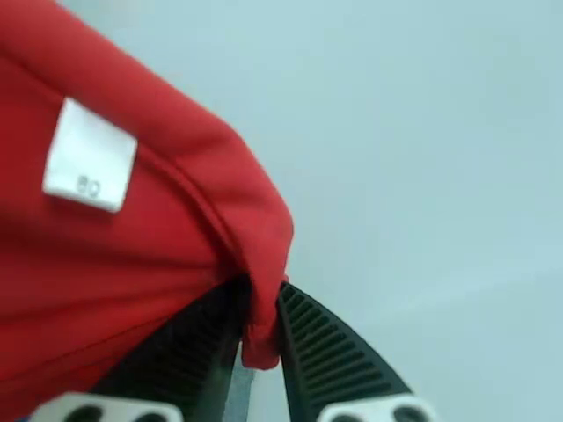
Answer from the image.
1. Depth comparison between the point at x=489, y=400 and the point at x=307, y=76: which is farther?
the point at x=489, y=400
2. Depth comparison between the point at x=137, y=48 and the point at x=247, y=384: which is farther?
the point at x=247, y=384
3. Depth comparison between the point at x=438, y=83 and the point at x=361, y=283: which is farther?
the point at x=361, y=283
4. Distance between the point at x=322, y=270 and the point at x=489, y=400 please
(in cm)
29.1 cm
